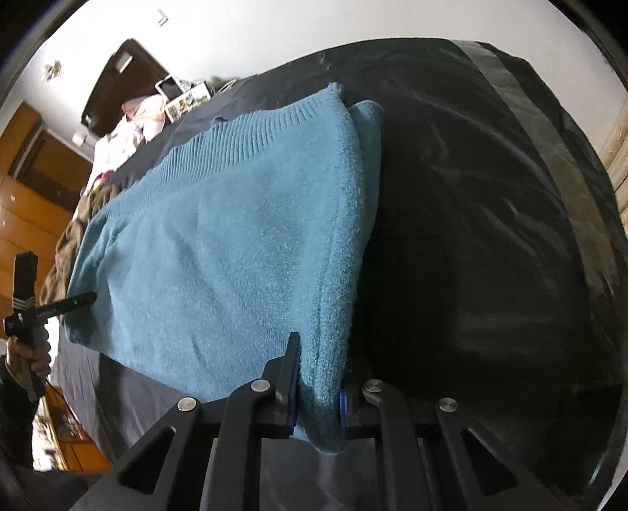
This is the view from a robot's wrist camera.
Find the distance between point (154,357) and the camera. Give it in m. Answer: 0.163
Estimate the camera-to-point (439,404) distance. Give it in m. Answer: 0.062
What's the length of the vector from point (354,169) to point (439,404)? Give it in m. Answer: 0.109
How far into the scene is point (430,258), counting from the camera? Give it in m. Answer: 0.122
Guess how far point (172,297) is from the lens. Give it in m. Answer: 0.171
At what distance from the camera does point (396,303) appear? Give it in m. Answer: 0.122
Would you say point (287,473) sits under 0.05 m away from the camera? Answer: No
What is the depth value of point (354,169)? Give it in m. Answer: 0.112
